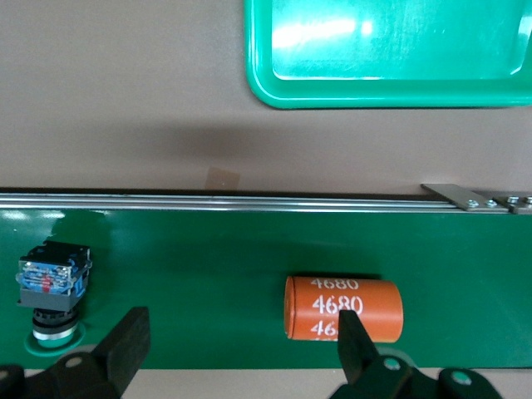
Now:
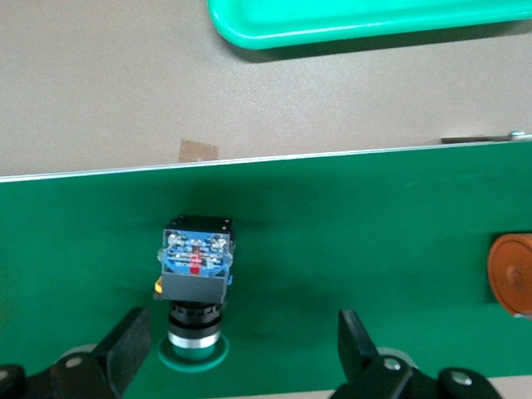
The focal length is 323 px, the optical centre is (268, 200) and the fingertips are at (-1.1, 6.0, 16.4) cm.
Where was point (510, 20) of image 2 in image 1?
[503, 106]
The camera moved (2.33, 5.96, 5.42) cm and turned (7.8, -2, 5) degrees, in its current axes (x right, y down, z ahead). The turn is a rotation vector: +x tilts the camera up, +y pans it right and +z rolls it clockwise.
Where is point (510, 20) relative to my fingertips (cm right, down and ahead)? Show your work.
Match in image 1: (503, 106)
Lens distortion: small
With the camera's turn undone = (503, 106) rotated by (-7.8, 2, -5) degrees = (505, 130)
Shift in y = 130 - 20 = 110 px
Pixels from centre = 130 - 200 = -70 px
Depth = (focal length · move down - pixels from centre · move ahead) / shift = (323 · 5.96 - (-70) · 5.42) / 110 = (1925.08 - (-379.4)) / 110 = 2304.48 / 110 = 20.9 cm
Right of the camera ≈ 15.8 cm
Down from the camera ≈ -11.8 cm
From the fingertips = (right, down, depth) - fingertips = (15.8, -11.8, 20.9) - (-1.1, 6.0, 16.4) = (16.9, -17.8, 4.5) cm
Between the fingers? no
